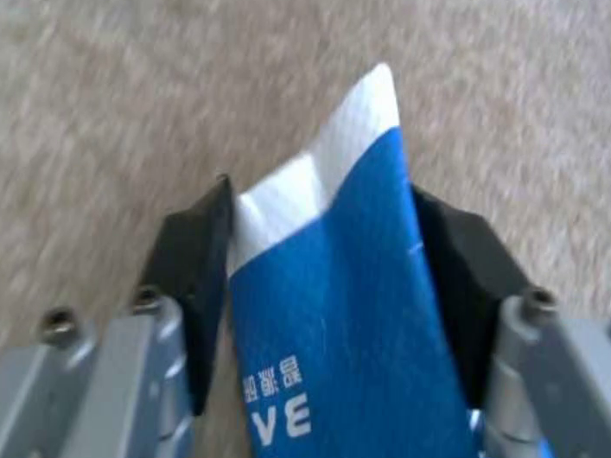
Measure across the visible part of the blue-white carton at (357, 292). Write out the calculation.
Real size ≈ 5.5 cm
Opposite edges: (231, 322), (429, 276)
Size in the image = sqrt((429 - 231)^2 + (322 - 276)^2) = 203 px
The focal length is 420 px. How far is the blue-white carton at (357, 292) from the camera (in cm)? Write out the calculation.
Distance from the camera = focal length * real size / size in the image = 420 * 5.5 / 203 = 11.4 cm
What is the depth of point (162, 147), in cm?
14.4
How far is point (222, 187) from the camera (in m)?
0.119
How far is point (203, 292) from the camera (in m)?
0.086
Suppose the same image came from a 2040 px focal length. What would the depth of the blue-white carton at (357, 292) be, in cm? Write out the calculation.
Distance from the camera = focal length * real size / size in the image = 2040 * 5.5 / 203 = 55.3 cm
